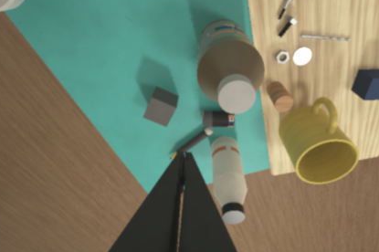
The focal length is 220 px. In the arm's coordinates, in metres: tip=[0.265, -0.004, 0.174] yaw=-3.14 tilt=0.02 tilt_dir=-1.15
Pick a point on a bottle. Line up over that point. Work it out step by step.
Bottle: pixel (228, 66)
Where the gripper would land: (194, 56)
Gap right in the image ≈ 0.034 m
Gap up in the image ≈ 0.034 m (measured parallel to the ground, though from here the point appears below the landing spot)
Image right, in the arm's axes = (cos(yaw), sin(yaw)) = (cos(-3.14), sin(-3.14)) = (-1.000, -0.002)
Image up, in the arm's axes = (-sin(yaw), cos(yaw)) = (0.002, -1.000)
Move = gap right · image right + gap up · image up = 0.034 · (-1.000, -0.002) + 0.034 · (0.002, -1.000) = (-0.034, -0.034) m
Target = tip + move = (0.265, -0.004) + (-0.034, -0.034) = (0.231, -0.038) m
Length of the move = √((-0.034)² + (-0.034)²) = 0.048 m
Already lined up (within 0.02 m)? 0.048 ≥ 0.02, so no
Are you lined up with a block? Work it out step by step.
Block: pixel (161, 107)
Where the gripper would land: (194, 56)
Gap right in the image ≈ -0.047 m
Gap up in the image ≈ -0.061 m
Image right, in the arm's axes = (cos(yaw), sin(yaw)) = (cos(-3.14), sin(-3.14)) = (-1.000, -0.002)
Image up, in the arm's axes = (-sin(yaw), cos(yaw)) = (0.002, -1.000)
Move = gap right · image right + gap up · image up = -0.047 · (-1.000, -0.002) + (-0.061) · (0.002, -1.000) = (0.047, 0.061) m
Target = tip + move = (0.265, -0.004) + (0.047, 0.061) = (0.312, 0.057) m
Length of the move = √(0.047² + 0.061²) = 0.077 m
Lined up (within 0.02 m)? 0.077 ≥ 0.02, so no
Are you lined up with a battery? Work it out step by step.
Battery: pixel (217, 119)
Where the gripper would land: (194, 56)
Gap right in the image ≈ 0.036 m
Gap up in the image ≈ -0.090 m
Image right, in the arm's axes = (cos(yaw), sin(yaw)) = (cos(-3.14), sin(-3.14)) = (-1.000, -0.002)
Image up, in the arm's axes = (-sin(yaw), cos(yaw)) = (0.002, -1.000)
Move = gap right · image right + gap up · image up = 0.036 · (-1.000, -0.002) + (-0.090) · (0.002, -1.000) = (-0.036, 0.090) m
Target = tip + move = (0.265, -0.004) + (-0.036, 0.090) = (0.229, 0.086) m
Length of the move = √((-0.036)² + 0.090²) = 0.097 m
Lined up (within 0.02 m)? 0.097 ≥ 0.02, so no
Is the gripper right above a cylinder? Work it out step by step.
Cylinder: pixel (279, 96)
Where the gripper would land: (194, 56)
Gap right in the image ≈ 0.116 m
Gap up in the image ≈ -0.038 m
Image right, in the arm's axes = (cos(yaw), sin(yaw)) = (cos(-3.14), sin(-3.14)) = (-1.000, -0.002)
Image up, in the arm's axes = (-sin(yaw), cos(yaw)) = (0.002, -1.000)
Move = gap right · image right + gap up · image up = 0.116 · (-1.000, -0.002) + (-0.038) · (0.002, -1.000) = (-0.116, 0.038) m
Target = tip + move = (0.265, -0.004) + (-0.116, 0.038) = (0.149, 0.034) m
Length of the move = √((-0.116)² + 0.038²) = 0.122 m
Lined up (within 0.02 m)? 0.122 ≥ 0.02, so no
